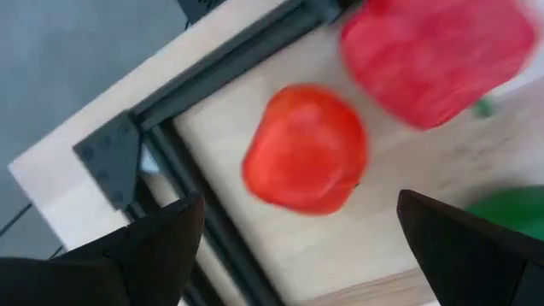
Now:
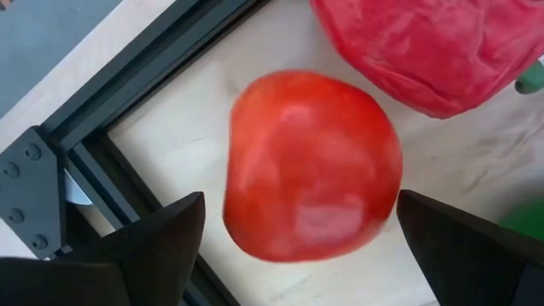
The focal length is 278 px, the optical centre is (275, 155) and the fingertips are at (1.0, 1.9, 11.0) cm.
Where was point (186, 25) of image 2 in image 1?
[245, 49]
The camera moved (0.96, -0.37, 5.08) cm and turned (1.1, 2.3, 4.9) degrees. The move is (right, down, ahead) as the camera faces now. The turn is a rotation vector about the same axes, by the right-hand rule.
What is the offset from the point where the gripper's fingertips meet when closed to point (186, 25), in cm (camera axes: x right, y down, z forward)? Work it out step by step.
Match in image 1: (245, 49)
Lens distortion: small
Without the rotation = (245, 49) rotated by (-1.1, -2.3, -4.9) degrees = (225, 58)
Disparity in x = 225 - 186 = 39 px
Pixels from centre = 225 - 275 = -50 px
Depth = (focal length × move right - pixels from centre × move ahead) / disparity = (278 × 0.96 - (-50) × 5.08) / 39 = (266.88 - (-254)) / 39 = 520.88 / 39 = 13.4 cm
Right of the camera ≈ -4.4 cm
Down from the camera ≈ -6.4 cm
From the fingertips = (right, down, depth) - fingertips = (-4.4, -6.4, 13.4) - (1.0, 1.9, 11.0) = (-5.4, -8.3, 2.4) cm
Would the fingertips close on that exact spot? no
